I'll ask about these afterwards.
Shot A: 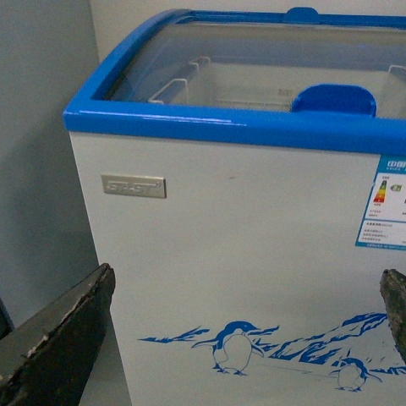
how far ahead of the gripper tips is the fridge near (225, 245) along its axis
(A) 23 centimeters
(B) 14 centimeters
A
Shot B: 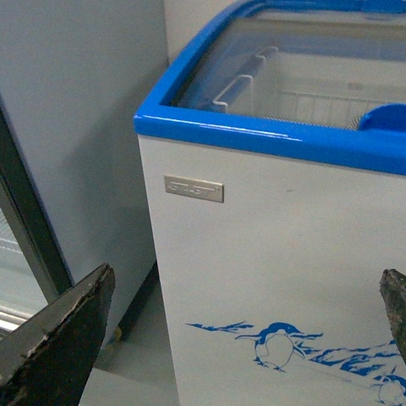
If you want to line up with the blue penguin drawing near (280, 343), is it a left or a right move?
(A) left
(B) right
B
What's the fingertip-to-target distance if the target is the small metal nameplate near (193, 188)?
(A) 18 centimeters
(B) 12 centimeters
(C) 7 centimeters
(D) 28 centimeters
D
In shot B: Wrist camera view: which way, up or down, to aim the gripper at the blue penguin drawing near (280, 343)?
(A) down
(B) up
A
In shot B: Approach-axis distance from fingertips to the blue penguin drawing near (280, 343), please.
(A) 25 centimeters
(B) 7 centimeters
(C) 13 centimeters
A
